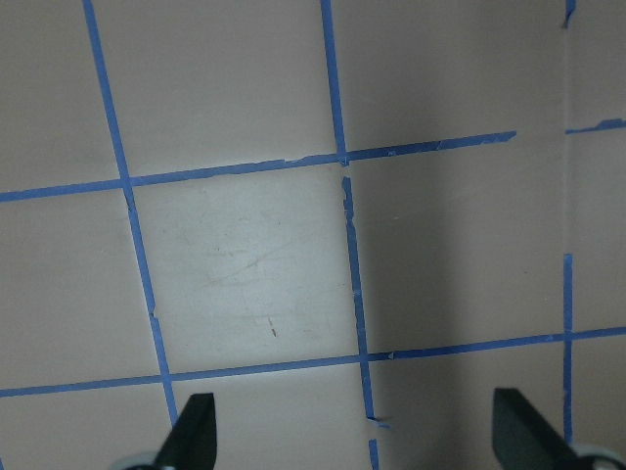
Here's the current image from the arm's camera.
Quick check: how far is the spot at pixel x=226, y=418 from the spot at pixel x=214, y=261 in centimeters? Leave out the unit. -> 20.2
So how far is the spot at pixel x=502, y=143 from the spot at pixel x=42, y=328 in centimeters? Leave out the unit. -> 56.9
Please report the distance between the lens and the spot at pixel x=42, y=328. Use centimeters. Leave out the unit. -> 54.1
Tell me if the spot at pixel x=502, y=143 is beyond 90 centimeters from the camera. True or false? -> false
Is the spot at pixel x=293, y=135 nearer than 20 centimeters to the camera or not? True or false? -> false
